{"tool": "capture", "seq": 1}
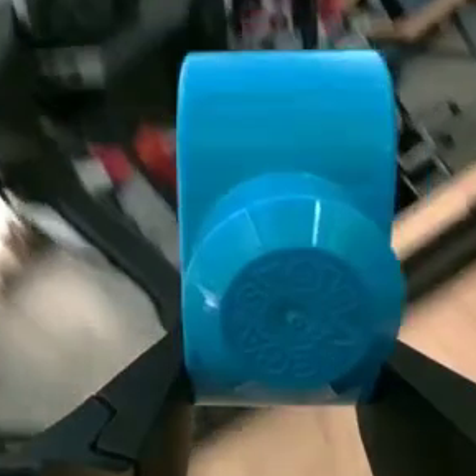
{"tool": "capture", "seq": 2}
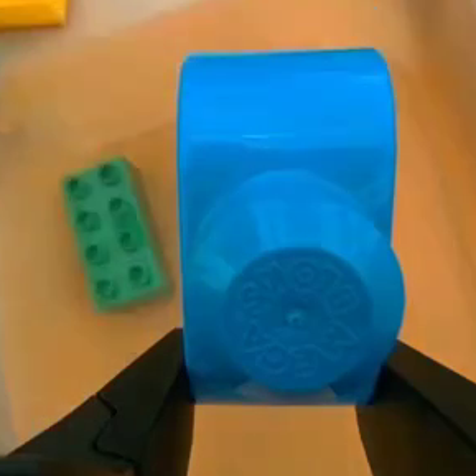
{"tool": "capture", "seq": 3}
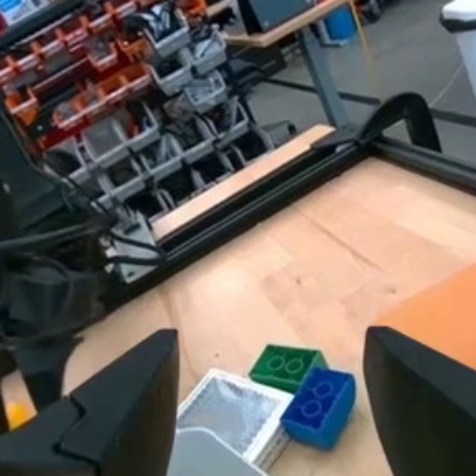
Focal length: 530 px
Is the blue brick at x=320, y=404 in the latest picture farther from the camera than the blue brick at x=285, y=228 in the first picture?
yep
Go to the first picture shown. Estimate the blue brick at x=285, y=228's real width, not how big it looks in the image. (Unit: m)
around 0.032 metres
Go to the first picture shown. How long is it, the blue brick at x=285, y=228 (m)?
around 0.056 metres
